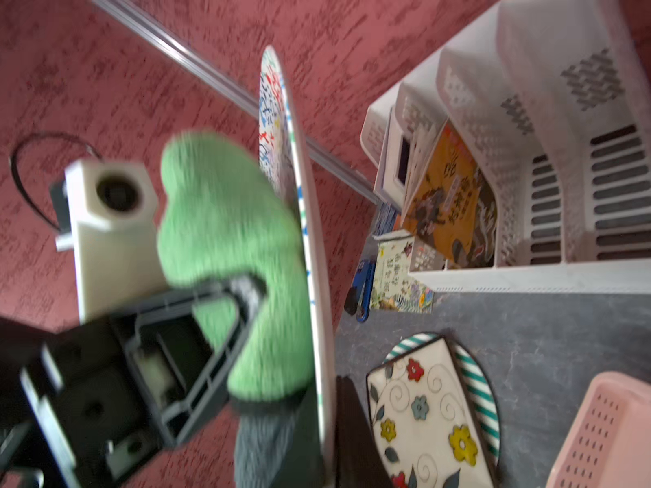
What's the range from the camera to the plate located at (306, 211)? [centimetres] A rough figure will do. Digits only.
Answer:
7
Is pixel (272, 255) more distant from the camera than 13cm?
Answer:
nope
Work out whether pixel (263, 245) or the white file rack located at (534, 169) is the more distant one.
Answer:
white file rack located at (534, 169)
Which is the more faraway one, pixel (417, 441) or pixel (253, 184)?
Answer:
pixel (417, 441)
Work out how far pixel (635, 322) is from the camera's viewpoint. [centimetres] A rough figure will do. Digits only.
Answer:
33
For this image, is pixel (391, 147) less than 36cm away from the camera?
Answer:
nope
